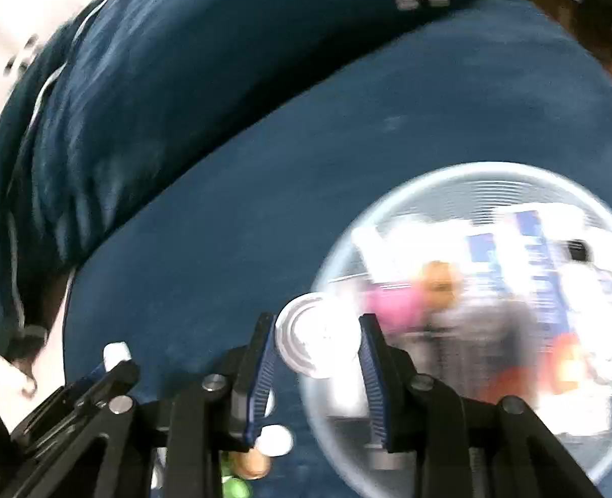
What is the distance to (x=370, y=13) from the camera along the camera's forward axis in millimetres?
327

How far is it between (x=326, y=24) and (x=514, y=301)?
0.381m

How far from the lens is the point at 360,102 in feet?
1.160

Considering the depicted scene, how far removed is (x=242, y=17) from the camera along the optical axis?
29.9 centimetres

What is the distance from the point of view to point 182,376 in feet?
1.075

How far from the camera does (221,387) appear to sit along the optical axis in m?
0.080

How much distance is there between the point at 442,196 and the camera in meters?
0.203

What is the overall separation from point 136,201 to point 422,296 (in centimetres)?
47.5

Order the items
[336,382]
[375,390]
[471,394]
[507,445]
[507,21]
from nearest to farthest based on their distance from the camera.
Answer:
[507,445], [375,390], [471,394], [336,382], [507,21]

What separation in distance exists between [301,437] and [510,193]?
256 mm

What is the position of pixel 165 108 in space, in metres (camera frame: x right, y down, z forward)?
(-0.191, -0.190, 0.360)

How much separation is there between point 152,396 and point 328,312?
340mm

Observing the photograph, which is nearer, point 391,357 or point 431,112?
point 391,357

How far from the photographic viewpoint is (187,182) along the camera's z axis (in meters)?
0.455

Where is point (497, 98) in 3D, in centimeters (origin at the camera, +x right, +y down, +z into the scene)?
(21.8, -17.4, 27.8)

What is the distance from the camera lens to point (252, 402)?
0.249 feet

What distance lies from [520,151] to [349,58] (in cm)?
26.2

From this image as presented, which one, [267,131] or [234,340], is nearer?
[234,340]

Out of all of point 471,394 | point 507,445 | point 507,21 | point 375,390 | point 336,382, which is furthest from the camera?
point 507,21

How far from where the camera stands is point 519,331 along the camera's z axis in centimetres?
12.9

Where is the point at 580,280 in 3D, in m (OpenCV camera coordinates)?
(0.155, 0.017, 0.124)

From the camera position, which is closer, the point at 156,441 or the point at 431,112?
the point at 156,441

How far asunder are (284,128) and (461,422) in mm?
395
